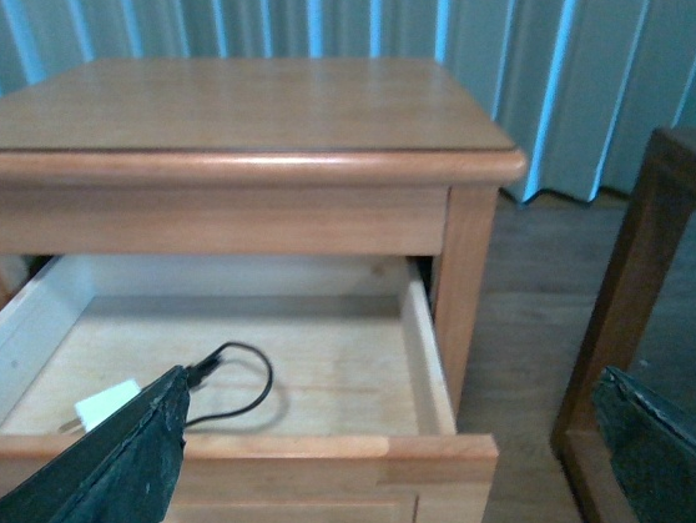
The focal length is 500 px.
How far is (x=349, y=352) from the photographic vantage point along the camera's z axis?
47.8 centimetres

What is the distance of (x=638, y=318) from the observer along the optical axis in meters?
0.60

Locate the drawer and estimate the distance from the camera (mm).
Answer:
(316, 452), 251 mm

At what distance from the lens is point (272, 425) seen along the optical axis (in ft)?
1.33

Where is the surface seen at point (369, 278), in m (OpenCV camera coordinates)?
(0.023, 0.019, 0.539)

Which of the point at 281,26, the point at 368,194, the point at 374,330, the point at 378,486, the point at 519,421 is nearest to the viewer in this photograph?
the point at 378,486

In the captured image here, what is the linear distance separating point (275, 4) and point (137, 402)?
1392 millimetres

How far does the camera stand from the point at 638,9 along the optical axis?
1312mm

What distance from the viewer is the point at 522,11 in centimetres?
136.2

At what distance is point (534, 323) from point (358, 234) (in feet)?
2.51

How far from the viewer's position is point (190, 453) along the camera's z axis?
251mm

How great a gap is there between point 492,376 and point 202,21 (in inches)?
43.94

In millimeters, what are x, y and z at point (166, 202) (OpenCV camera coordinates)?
(-140, -45, 381)

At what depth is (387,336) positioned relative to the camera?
49.7 cm

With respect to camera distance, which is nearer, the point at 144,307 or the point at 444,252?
the point at 444,252

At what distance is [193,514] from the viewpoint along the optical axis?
0.28 m

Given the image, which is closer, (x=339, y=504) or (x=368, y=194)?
(x=339, y=504)

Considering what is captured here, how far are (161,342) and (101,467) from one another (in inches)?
17.54
